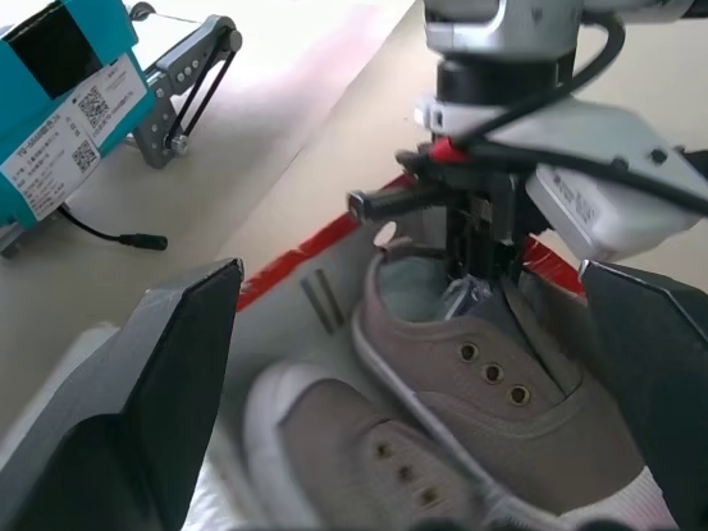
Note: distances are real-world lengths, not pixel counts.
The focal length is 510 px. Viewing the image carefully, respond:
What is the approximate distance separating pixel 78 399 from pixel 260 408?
16.6 cm

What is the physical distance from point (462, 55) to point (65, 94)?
227 mm

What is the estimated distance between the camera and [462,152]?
0.196 meters

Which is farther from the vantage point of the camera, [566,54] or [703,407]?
[566,54]

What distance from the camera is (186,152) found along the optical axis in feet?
1.389

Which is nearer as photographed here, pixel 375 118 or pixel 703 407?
pixel 703 407

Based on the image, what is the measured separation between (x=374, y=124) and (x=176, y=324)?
1.228 feet

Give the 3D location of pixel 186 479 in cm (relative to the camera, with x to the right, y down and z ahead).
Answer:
(-2.5, 3.1, 7.6)

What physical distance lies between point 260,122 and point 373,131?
10.0 centimetres

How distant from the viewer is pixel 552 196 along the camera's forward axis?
0.585 feet

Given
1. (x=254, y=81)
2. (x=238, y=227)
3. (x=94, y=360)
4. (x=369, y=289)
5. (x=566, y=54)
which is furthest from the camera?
(x=254, y=81)

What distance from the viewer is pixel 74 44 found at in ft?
0.929

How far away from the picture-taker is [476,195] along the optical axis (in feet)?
0.710

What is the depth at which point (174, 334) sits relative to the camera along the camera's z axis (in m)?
0.072

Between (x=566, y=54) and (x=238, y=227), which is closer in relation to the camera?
(x=566, y=54)

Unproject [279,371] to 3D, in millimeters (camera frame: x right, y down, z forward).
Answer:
(-34, 49, 236)

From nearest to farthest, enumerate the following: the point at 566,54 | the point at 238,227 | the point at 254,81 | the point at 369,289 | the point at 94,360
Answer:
the point at 94,360 → the point at 566,54 → the point at 369,289 → the point at 238,227 → the point at 254,81

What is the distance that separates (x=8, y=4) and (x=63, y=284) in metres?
0.172

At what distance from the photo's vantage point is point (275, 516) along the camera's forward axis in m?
0.195

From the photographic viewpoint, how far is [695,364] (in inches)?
2.75

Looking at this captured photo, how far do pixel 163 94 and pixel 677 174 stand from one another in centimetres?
34.9

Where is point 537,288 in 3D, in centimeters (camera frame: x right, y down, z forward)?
(8.7, 1.1, 23.7)

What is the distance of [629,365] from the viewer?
8.7 centimetres
